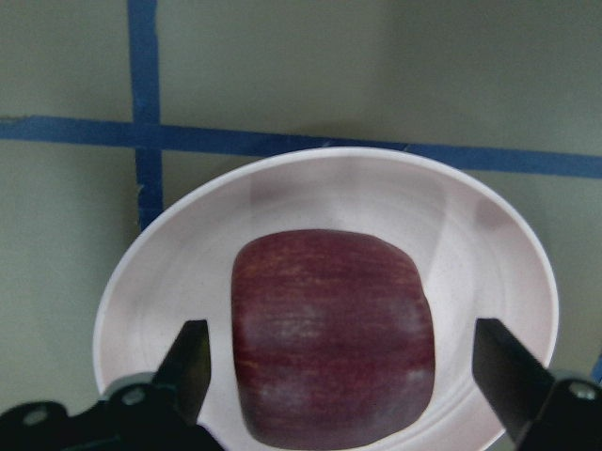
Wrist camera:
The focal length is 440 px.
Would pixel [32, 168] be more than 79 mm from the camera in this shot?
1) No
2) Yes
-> 2)
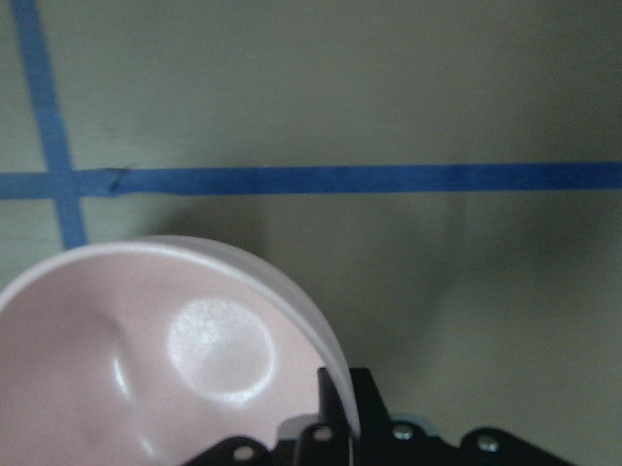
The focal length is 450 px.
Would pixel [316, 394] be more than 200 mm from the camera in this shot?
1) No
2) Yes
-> 1)
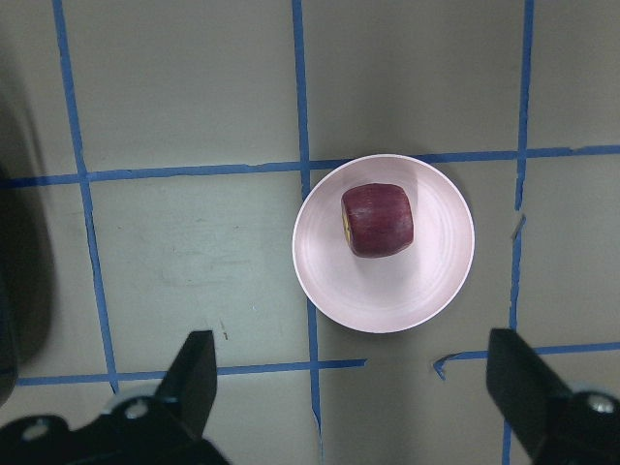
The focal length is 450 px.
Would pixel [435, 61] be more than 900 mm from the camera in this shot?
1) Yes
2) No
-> 2)
